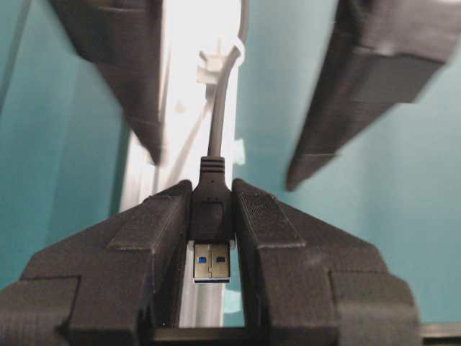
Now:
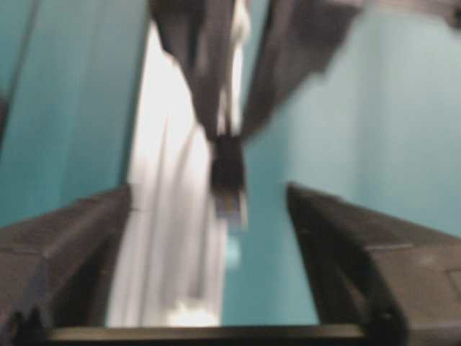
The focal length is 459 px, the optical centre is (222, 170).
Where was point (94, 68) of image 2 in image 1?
[76, 114]
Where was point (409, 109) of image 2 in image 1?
[424, 150]
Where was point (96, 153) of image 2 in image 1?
[79, 210]
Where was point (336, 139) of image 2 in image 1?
[345, 187]
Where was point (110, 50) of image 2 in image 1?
[94, 93]
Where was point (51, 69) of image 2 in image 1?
[29, 116]
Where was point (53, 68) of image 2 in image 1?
[31, 115]
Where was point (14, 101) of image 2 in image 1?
out of view
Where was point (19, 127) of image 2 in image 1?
out of view
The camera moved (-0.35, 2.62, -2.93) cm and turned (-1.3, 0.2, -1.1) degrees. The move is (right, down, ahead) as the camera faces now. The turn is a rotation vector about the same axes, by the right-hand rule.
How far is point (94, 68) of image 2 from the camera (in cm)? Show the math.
In image 1: (76, 114)
Lens distortion: small
With the camera's turn undone = (76, 114) rotated by (1.3, -0.2, 1.1) degrees = (75, 101)
Shift in y = 101 - 68 = 33 px
Pixels from centre = 101 - 170 = -69 px
Depth = (focal length * move down - pixels from centre * move ahead) / shift = (459 * 2.62 - (-69) * (-2.93)) / 33 = (1202.58 - 202.17) / 33 = 1000.41 / 33 = 30.3 cm
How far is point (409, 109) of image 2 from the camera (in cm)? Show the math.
In image 1: (424, 150)
Lens distortion: small
With the camera's turn undone = (424, 150) rotated by (1.3, -0.2, 1.1) degrees = (423, 143)
Shift in y = 143 - 109 = 34 px
Pixels from centre = 143 - 170 = -27 px
Depth = (focal length * move down - pixels from centre * move ahead) / shift = (459 * 2.62 - (-27) * (-2.93)) / 34 = (1202.58 - 79.11) / 34 = 1123.47 / 34 = 33.0 cm
